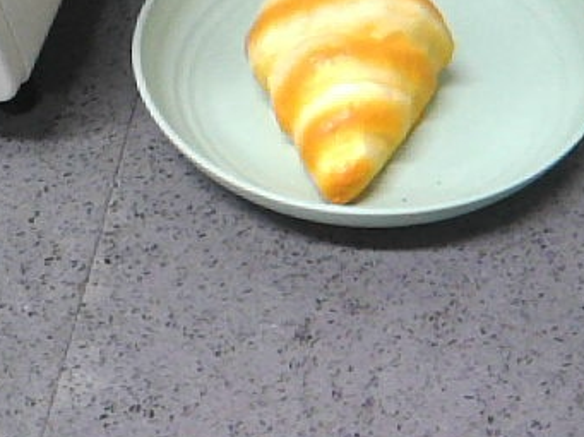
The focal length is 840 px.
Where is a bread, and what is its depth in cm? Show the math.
Position in the image: (350, 47)
Endpoints: (262, 3), (417, 119)
Size in the image = sqrt((417 - 262)^2 + (119 - 3)^2) = 194 px
Physical size ≈ 7.8 cm
Depth = focal length * physical size / size in the image = 840 * 7.8 / 194 = 33.8 cm
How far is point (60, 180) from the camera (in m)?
0.346
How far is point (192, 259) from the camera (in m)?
0.323
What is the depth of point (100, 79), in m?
0.378
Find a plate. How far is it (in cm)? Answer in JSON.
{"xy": [524, 86], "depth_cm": 36.3}
